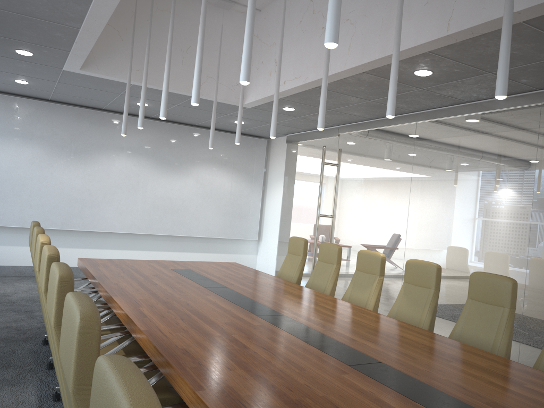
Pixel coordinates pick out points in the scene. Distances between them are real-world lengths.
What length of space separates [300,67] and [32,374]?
4804 mm

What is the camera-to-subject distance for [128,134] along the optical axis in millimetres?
9962

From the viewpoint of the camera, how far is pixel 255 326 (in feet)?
11.6

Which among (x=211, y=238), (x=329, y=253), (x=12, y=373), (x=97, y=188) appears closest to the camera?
(x=12, y=373)

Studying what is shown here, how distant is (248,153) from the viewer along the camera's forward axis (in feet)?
37.2

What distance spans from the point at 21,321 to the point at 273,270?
584 cm

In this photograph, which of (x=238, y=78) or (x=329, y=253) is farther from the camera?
(x=238, y=78)

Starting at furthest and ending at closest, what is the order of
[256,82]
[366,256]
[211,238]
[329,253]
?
[211,238] → [256,82] → [329,253] → [366,256]

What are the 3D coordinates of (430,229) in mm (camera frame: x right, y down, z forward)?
(2352, 374, 6988)

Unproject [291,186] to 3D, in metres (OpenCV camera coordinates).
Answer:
(0.44, -0.39, 10.58)

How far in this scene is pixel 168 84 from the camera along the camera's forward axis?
4961 millimetres

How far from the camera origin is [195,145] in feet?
35.1

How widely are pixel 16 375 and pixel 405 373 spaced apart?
3.65 m

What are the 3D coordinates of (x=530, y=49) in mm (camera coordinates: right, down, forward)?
(2419, -1449, 4409)

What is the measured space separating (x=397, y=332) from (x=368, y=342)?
0.48m

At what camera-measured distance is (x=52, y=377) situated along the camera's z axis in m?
4.46

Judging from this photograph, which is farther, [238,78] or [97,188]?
[97,188]

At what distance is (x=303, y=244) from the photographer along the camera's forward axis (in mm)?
6738

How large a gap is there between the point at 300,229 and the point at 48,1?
22.2 feet

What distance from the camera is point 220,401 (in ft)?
7.07

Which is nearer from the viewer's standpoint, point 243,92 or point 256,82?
point 243,92

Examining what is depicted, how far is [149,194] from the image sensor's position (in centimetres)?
1022

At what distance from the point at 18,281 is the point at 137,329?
667cm
